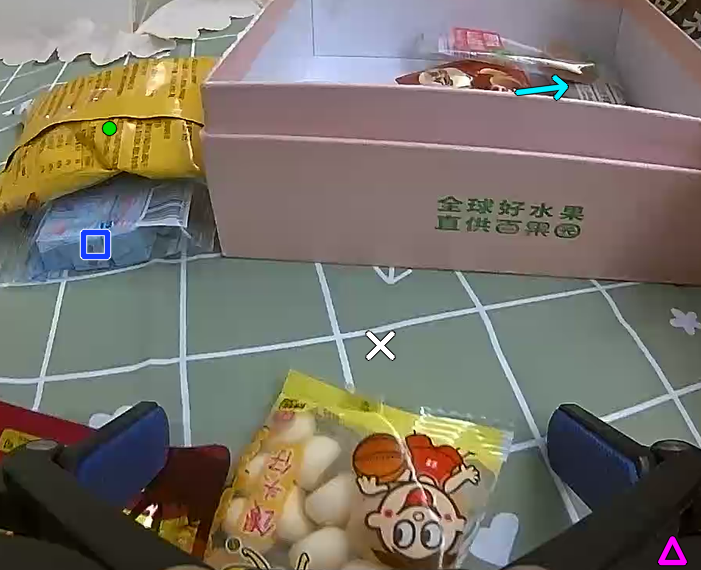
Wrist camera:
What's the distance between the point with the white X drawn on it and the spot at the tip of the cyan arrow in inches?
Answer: 8.0 inches
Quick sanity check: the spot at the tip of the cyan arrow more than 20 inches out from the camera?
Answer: no
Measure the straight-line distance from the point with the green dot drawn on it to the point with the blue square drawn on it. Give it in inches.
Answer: 1.8 inches
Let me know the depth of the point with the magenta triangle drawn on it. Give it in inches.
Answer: 2.2 inches
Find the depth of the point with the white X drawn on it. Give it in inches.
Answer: 6.9 inches
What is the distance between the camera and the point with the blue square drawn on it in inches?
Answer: 7.7 inches
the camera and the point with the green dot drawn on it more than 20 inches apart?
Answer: no
